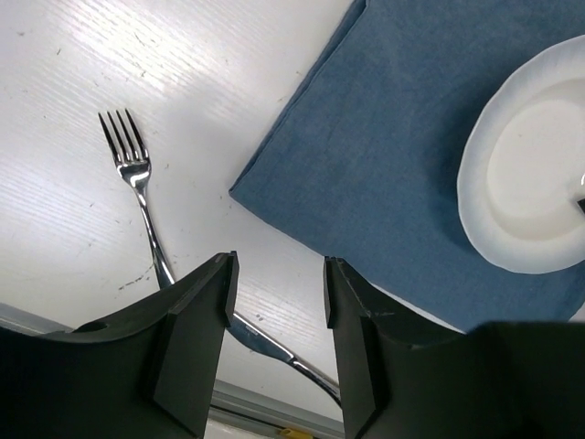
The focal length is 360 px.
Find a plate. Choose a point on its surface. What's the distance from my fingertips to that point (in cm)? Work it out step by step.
Where the fingertips would meet: pixel (277, 263), depth ~ 14.9 cm
Plate: pixel (531, 175), depth ~ 38.0 cm
Ahead = object depth - fingertip depth = 38.0 - 14.9 = 23.1 cm
Right of the fingertips ~ 26.2 cm
Down from the fingertips ~ -6.8 cm
Straight-line distance = sqrt(ahead**2 + right**2 + down**2) = sqrt(23.1**2 + 26.2**2 + (-6.8)**2) = 35.6 cm
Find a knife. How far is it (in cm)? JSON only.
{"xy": [274, 342], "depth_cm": 37.9}
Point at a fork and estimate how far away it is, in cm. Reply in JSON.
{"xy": [141, 196], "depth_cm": 29.8}
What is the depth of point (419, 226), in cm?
37.2
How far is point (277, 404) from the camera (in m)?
0.41
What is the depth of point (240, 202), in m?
0.32
